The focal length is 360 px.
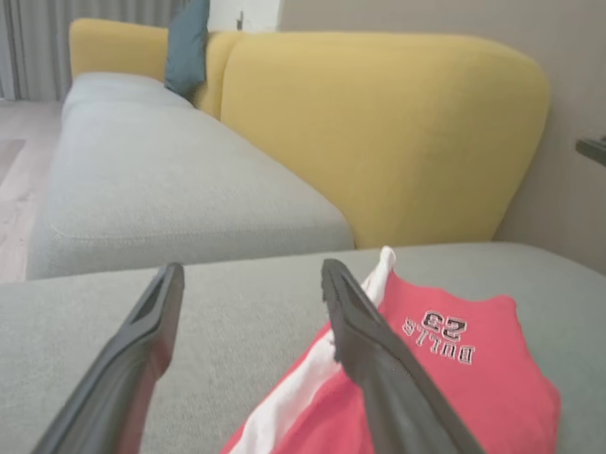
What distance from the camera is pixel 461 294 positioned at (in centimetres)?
43.0

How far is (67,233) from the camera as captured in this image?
0.460 metres

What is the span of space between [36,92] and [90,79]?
1521 mm

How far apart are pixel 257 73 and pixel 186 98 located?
74.5cm

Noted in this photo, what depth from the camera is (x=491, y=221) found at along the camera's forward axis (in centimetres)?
78.4

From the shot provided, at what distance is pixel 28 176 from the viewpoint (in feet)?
4.442

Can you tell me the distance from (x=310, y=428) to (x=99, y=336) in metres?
0.178

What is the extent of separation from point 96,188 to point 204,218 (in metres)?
0.190

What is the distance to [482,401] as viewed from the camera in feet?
0.831

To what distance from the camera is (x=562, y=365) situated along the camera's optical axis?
349 mm

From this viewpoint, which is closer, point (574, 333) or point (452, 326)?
point (452, 326)

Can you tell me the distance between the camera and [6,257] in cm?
86.5

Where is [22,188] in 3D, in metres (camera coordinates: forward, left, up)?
(1.257, 1.110, 0.159)

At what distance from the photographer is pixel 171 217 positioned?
0.533m

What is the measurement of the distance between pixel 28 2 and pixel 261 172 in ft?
10.252

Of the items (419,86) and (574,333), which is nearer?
(574,333)

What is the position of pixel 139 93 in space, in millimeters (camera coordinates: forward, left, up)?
(1511, 724, 597)

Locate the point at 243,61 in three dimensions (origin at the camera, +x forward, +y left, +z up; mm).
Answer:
(1288, 217, 602)

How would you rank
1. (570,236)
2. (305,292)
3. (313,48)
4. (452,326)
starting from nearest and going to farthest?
(452,326)
(305,292)
(570,236)
(313,48)

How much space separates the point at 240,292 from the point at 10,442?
0.705ft

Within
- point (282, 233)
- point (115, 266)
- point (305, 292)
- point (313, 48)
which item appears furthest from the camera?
point (313, 48)

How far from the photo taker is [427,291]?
1.237ft

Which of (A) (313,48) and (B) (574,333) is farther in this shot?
(A) (313,48)
